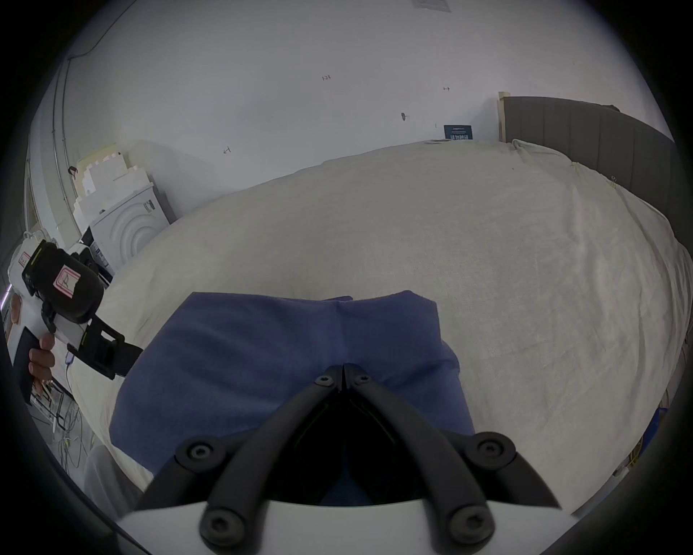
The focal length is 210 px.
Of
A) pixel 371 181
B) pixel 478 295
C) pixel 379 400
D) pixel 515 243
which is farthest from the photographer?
pixel 371 181

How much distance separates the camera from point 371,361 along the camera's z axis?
11.4 centimetres

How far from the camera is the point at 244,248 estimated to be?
1.007ft

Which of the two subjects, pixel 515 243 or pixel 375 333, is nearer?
pixel 375 333

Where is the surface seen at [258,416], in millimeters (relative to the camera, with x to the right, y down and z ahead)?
(-55, 85, 100)

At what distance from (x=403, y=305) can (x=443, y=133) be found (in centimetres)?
116.3

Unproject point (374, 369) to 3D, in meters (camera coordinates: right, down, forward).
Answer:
(0.016, 0.053, 0.111)

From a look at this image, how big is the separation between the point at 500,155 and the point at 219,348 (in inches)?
32.74

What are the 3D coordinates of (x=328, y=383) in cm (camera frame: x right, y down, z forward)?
(-0.8, 4.7, 8.4)

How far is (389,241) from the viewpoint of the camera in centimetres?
23.1

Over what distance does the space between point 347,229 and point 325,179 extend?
35.2 cm

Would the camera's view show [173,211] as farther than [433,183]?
Yes

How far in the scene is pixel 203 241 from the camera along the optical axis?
403mm

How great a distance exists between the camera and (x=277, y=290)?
207mm

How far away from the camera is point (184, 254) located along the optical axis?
382mm

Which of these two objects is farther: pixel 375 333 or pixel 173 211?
pixel 173 211

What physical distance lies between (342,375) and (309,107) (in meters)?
1.143

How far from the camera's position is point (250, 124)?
2.665 feet

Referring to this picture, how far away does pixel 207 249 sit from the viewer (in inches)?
13.91

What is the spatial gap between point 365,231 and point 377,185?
0.649 ft

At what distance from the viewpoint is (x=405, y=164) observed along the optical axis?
50.4cm

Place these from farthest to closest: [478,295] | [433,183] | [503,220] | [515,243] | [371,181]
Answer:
[371,181] > [433,183] > [503,220] > [515,243] > [478,295]

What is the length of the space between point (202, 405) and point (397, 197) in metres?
0.366
